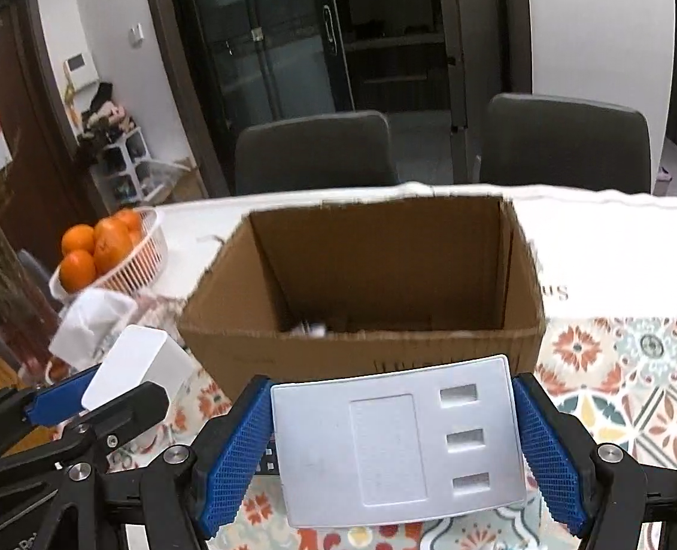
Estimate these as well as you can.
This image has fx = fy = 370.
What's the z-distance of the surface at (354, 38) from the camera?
289.4 cm
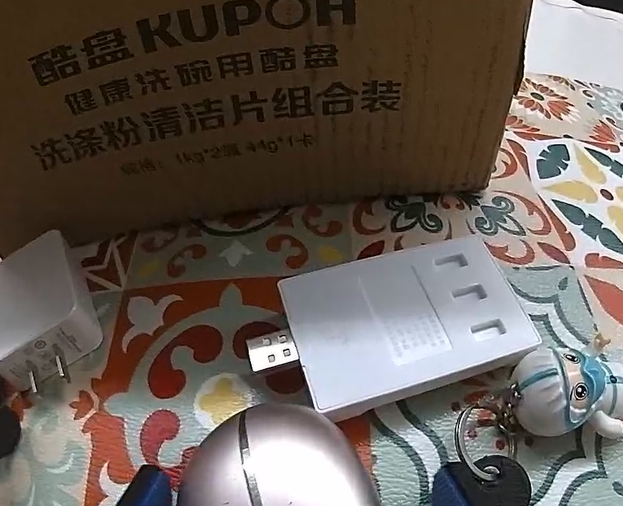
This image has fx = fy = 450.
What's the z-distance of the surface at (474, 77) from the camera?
14.4 cm
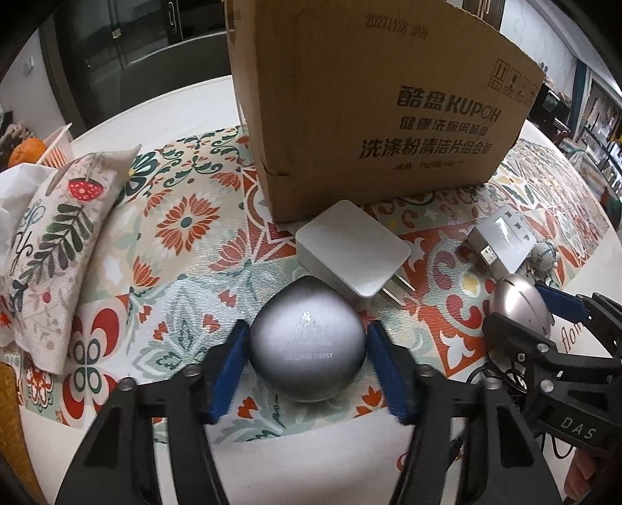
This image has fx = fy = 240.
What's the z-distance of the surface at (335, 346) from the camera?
9.5 cm
